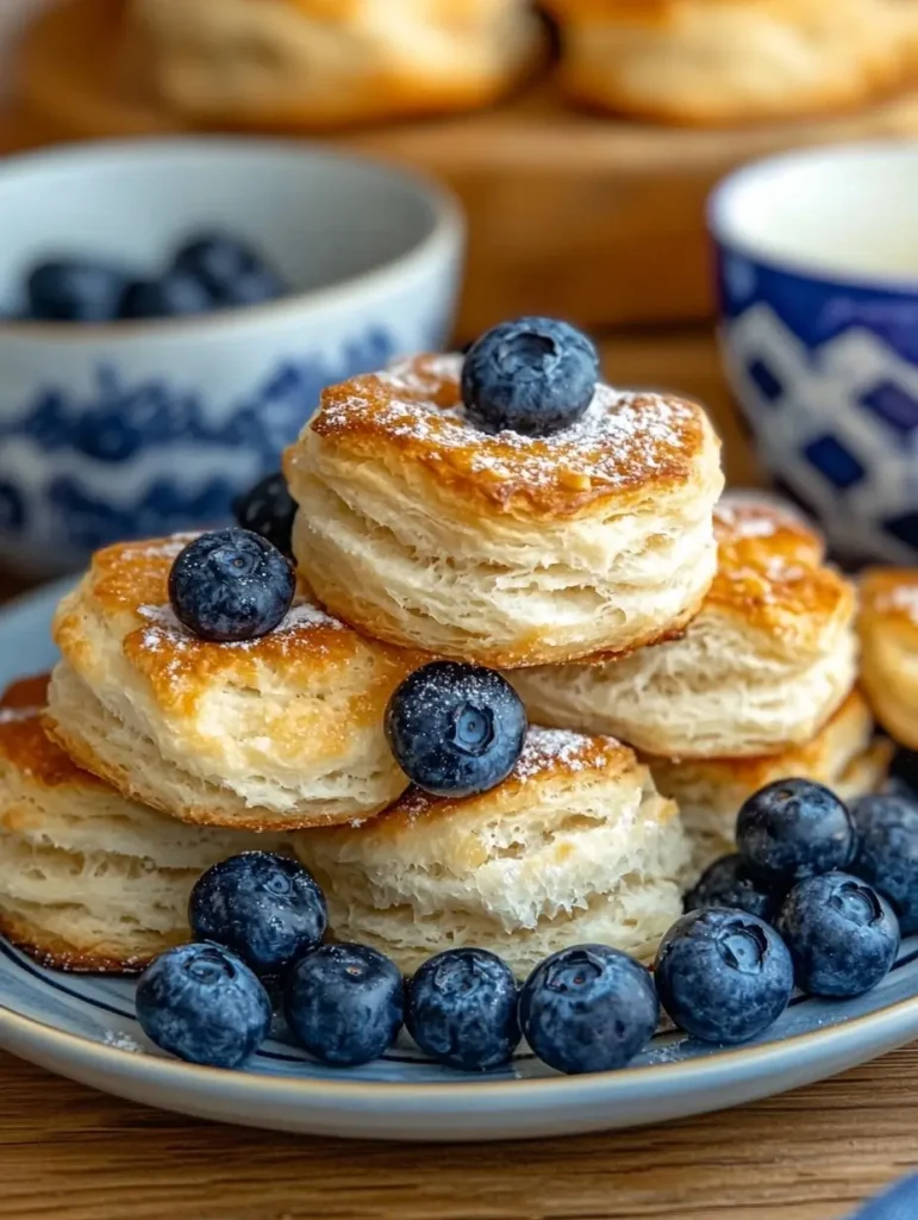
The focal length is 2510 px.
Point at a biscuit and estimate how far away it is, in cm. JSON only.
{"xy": [505, 521], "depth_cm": 30.3}
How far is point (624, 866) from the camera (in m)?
0.317
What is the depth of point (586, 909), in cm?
31.6
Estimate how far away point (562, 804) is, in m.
0.312
